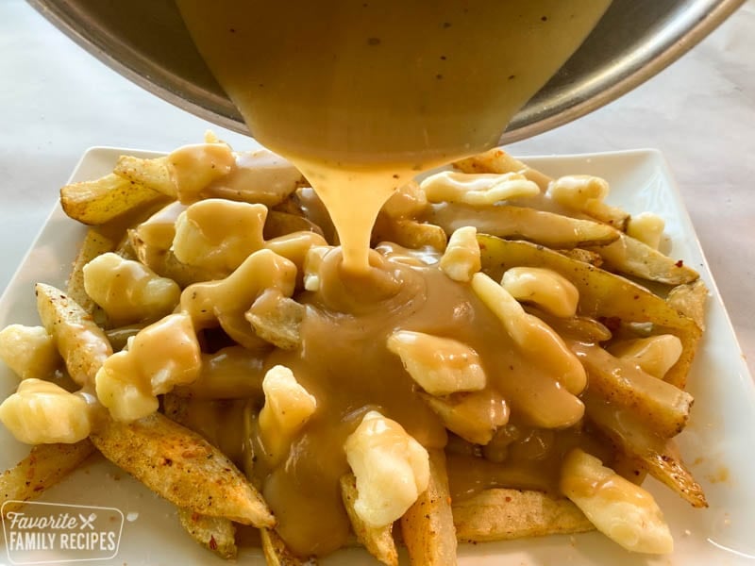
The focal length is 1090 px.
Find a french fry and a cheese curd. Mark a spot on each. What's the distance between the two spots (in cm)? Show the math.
French fry: at (600, 295), depth ~ 39.9 cm
Cheese curd: at (532, 335), depth ~ 36.5 cm
Difference across the image ~ 3.2 cm
Depth difference = 39.9 - 36.5 = 3.4 cm
Distance = sqrt(difference across the image**2 + depth difference**2) = sqrt(3.2**2 + 3.4**2) = 4.7 cm
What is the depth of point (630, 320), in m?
0.401
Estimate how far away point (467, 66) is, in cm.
27.6
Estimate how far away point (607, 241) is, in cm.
41.8
